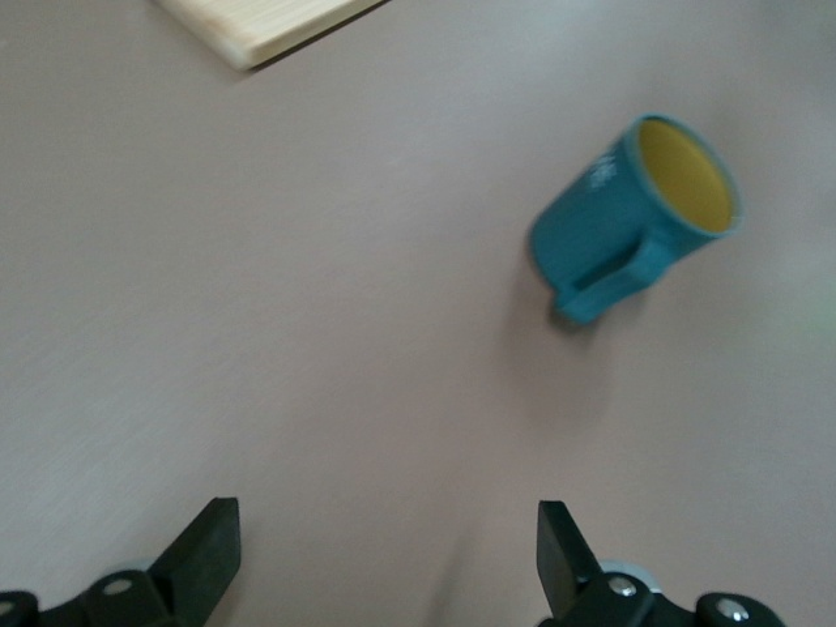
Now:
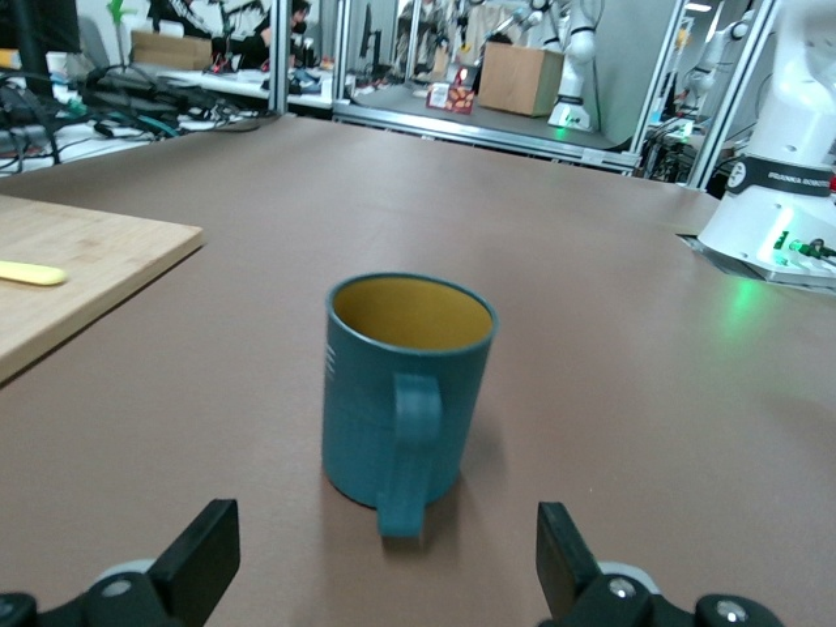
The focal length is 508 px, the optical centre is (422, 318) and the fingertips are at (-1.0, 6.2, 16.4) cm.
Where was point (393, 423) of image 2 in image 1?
[626, 256]
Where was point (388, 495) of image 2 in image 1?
[587, 293]
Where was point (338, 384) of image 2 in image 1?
[598, 197]
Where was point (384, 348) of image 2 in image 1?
[658, 205]
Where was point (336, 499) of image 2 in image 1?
[531, 266]
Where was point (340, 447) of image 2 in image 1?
[562, 238]
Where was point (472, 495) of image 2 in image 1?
[615, 313]
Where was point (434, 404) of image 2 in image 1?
[665, 261]
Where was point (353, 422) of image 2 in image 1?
[589, 230]
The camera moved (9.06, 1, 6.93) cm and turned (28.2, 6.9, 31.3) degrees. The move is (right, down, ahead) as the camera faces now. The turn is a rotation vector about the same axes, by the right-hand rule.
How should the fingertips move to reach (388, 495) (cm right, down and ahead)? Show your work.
Same point in image 1: (587, 293)
Lens distortion: small
Without the rotation = (587, 293) rotated by (-28.2, -6.9, -31.3) degrees = (562, 469)
Disparity in x = 562 − 388 = 174 px
Pixels from centre = 562 − 422 = 140 px
Depth = (focal length × move right − pixels from centre × move ahead) / disparity = (508 × 9.06 − 140 × 6.93) / 174 = (4602.48 − 970.2) / 174 = 3632.28 / 174 = 20.9 cm
Right of the camera = (x − centre x) × depth / focal length = (388 − 422) × 20.9 / 508 = -1.4 cm
Down from the camera = (y − centre y) × depth / focal length = (495 − 318) × 20.9 / 508 = 7.3 cm
From the fingertips = (right, down, depth) − fingertips = (-1.4, 7.3, 20.9) − (-1.0, 6.2, 16.4) = (-0.4, 1.1, 4.5) cm
Between the fingers? no
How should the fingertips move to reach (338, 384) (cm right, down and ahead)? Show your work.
Same point in image 1: (598, 197)
Lens distortion: small
Without the rotation = (598, 197) rotated by (-28.2, -6.9, -31.3) degrees = (512, 385)
Disparity in x = 512 − 338 = 174 px
Pixels from centre = 512 − 422 = 90 px
Depth = (focal length × move right − pixels from centre × move ahead) / disparity = (508 × 9.06 − 90 × 6.93) / 174 = (4602.48 − 623.7) / 174 = 3978.78 / 174 = 22.9 cm
Right of the camera = (x − centre x) × depth / focal length = (338 − 422) × 22.9 / 508 = -3.8 cm
Down from the camera = (y − centre y) × depth / focal length = (384 − 318) × 22.9 / 508 = 3.0 cm
From the fingertips = (right, down, depth) − fingertips = (-3.8, 3.0, 22.9) − (-1.0, 6.2, 16.4) = (-2.8, -3.2, 6.5) cm
Between the fingers? no
